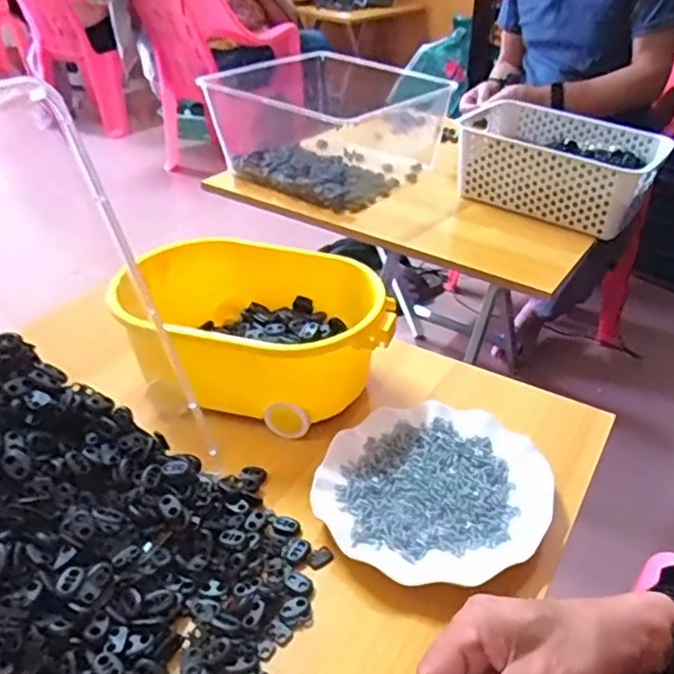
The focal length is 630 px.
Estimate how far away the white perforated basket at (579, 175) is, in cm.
101.1
